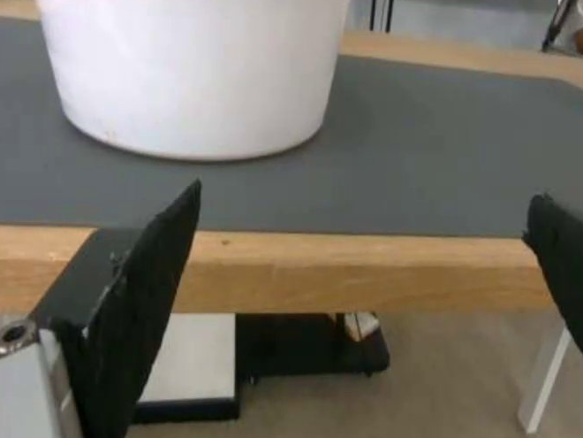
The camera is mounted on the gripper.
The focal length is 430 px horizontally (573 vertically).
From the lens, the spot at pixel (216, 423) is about 114cm away.
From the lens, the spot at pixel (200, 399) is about 113cm away.
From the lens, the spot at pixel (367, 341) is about 129cm away.
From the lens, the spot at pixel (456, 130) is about 39cm away.
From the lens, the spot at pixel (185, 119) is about 27cm away.
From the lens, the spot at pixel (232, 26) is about 24cm away.
